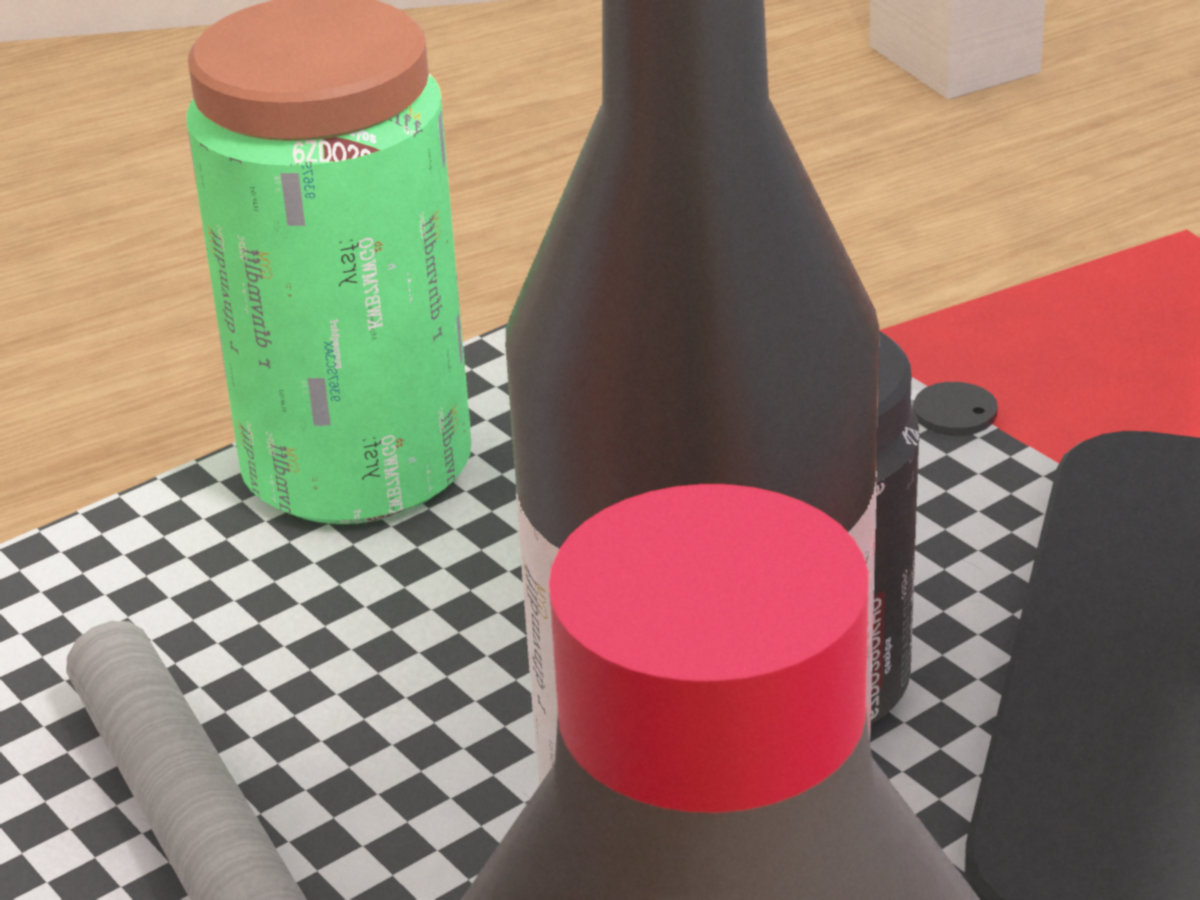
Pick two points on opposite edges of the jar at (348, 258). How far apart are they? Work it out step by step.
Real size: about 7.2 cm
Opposite edges: (209, 271), (454, 249)
Apparent size = sqrt((454 - 209)^2 + (271 - 249)^2) = 246 px
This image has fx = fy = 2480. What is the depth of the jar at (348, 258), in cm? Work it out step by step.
Distance from the camera = focal length * real size / apparent size = 2480 * 7.2 / 246 = 72.6 cm
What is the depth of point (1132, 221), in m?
2.60
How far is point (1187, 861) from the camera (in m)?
0.62
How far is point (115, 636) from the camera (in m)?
0.69
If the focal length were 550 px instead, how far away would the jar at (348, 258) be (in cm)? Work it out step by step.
Distance from the camera = focal length * real size / apparent size = 550 * 7.2 / 246 = 16.1 cm
